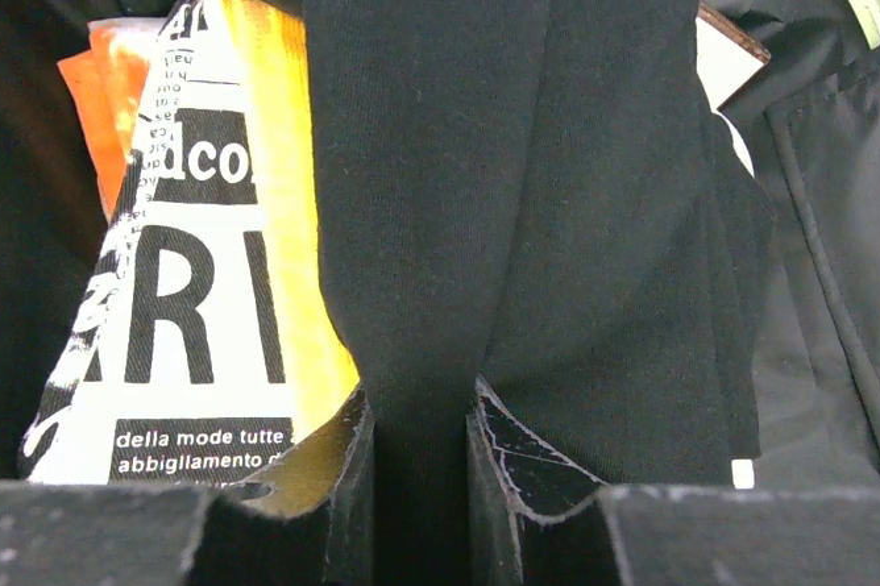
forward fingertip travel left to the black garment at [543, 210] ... 0.05 meters
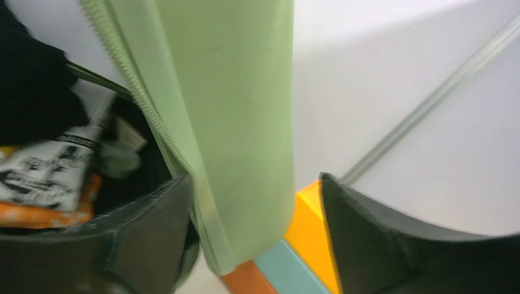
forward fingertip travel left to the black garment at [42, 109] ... 0.17 meters
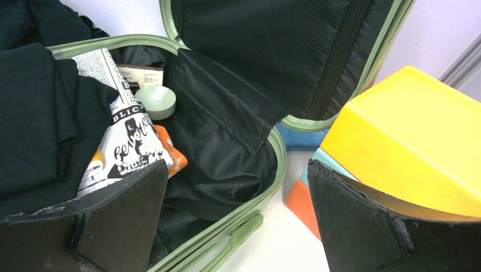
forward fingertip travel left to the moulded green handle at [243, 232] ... 0.01 meters
